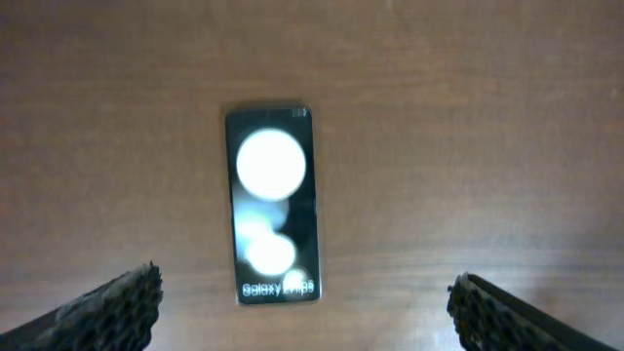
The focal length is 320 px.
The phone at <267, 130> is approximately 0.070 metres in width.
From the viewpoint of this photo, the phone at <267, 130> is 0.261 metres away.
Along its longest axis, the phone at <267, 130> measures 0.164 metres.
